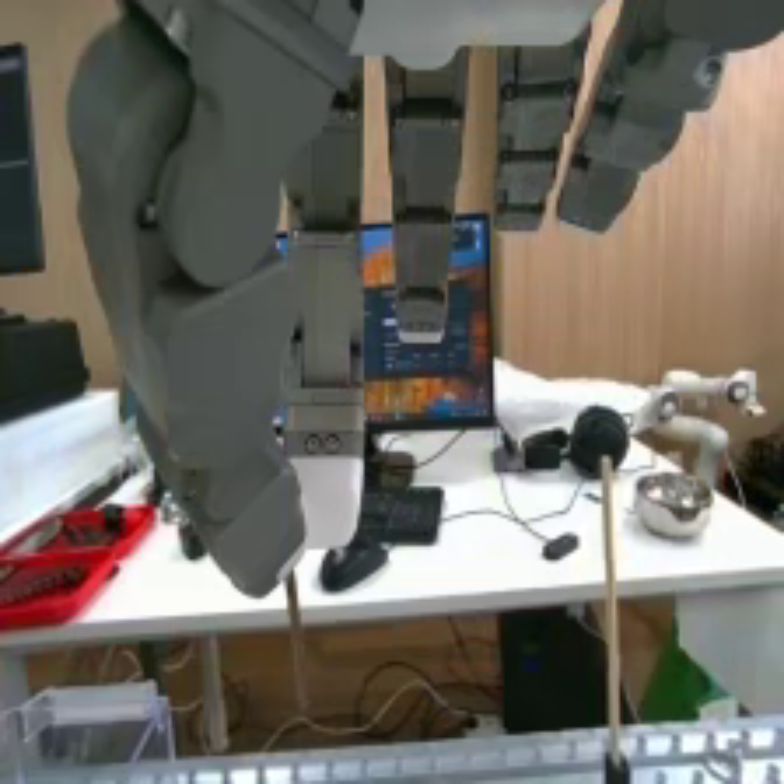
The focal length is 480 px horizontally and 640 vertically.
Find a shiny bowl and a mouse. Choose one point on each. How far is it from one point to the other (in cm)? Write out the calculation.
Shiny bowl: pixel (666, 505), depth: about 71.8 cm
Mouse: pixel (341, 568), depth: about 65.8 cm
Gap in the image plane: about 48.6 cm
Depth gap = 71.8 - 65.8 = 6.0 cm
Total distance = sqrt(gap in the image plane^2 + depth gap^2) = sqrt(48.6^2 + 6.0^2) = 49.0 cm
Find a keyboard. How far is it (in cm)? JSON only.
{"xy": [411, 516], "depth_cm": 80.9}
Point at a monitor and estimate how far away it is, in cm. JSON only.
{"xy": [19, 211], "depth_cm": 89.5}
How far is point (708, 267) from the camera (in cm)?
253.1
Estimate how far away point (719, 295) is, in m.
2.554
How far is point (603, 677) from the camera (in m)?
0.882
